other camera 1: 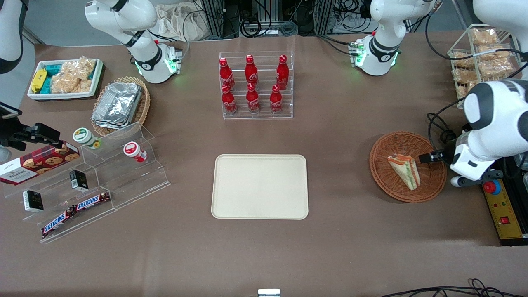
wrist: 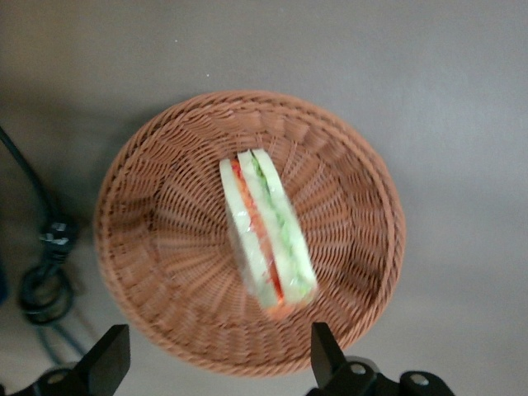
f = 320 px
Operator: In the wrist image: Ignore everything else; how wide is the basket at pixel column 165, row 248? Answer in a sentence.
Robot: I'd estimate 28.6 cm.
